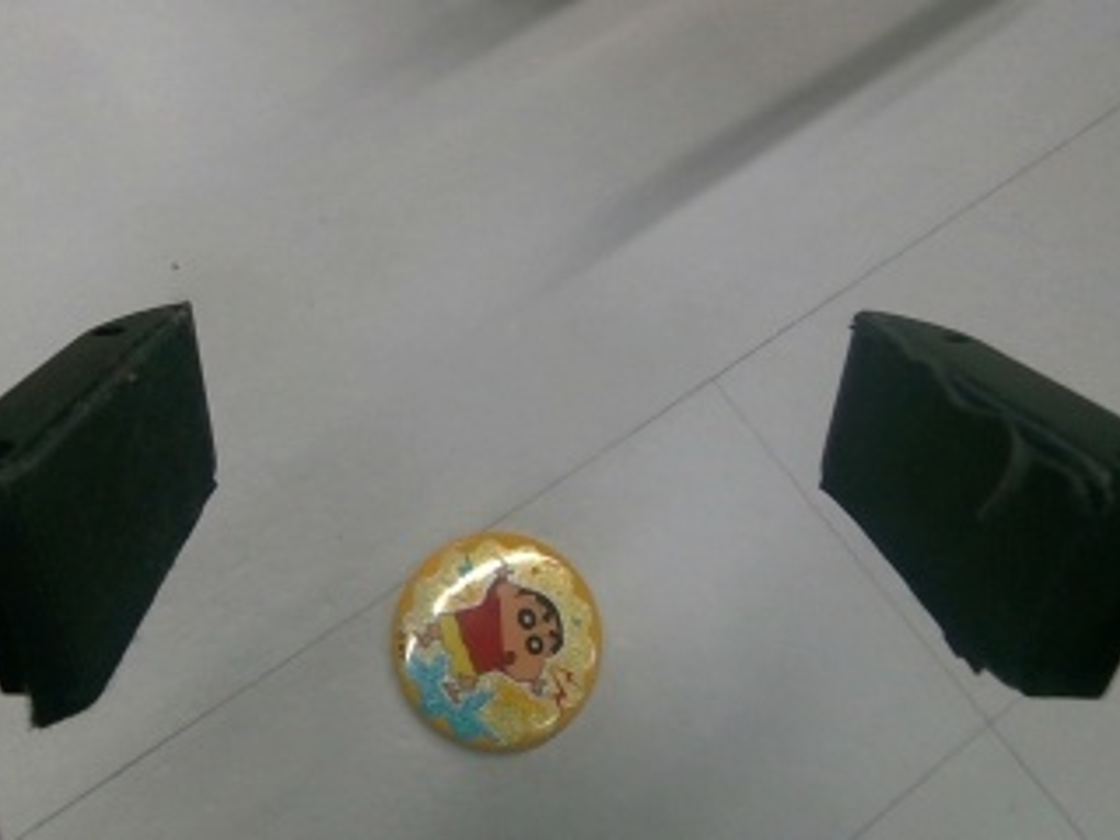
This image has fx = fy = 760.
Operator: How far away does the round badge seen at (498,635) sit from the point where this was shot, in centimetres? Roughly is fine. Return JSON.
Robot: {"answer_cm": 16}
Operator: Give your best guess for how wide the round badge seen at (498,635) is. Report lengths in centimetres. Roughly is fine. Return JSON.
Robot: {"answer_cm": 4}
